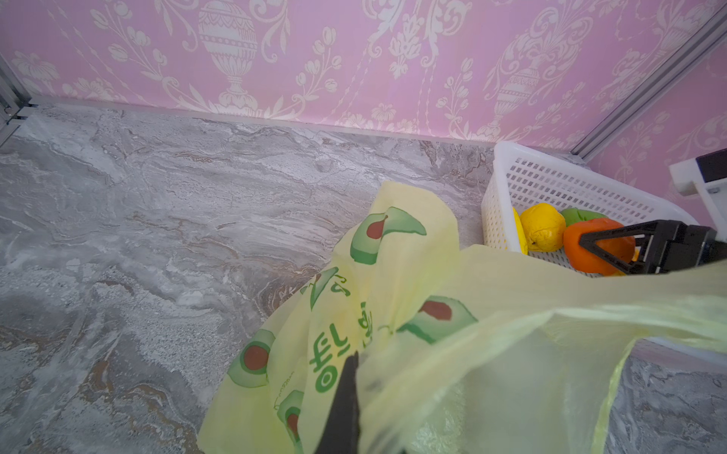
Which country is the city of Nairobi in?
Nairobi is in Kenya.
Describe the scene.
A pale yellow plastic bag with avocado pictures lies open on a grey marble-patterned surface. To its right, a black gripper reaches into a white basket holding colourful fruit-like items. Behind them is a pink wall with a white floral and vase pattern.
For the log: distance between pixel 175,342 and the orange fruit at 576,255?
497 mm.
Depth reading at the orange fruit at 576,255?
354 mm.
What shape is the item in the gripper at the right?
It is roundish.
I want to know how far pixel 78,59 is from pixel 619,89.
1038 mm.
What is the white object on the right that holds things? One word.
Basket
Is the camera more than 510 mm away from pixel 112,265?
No.
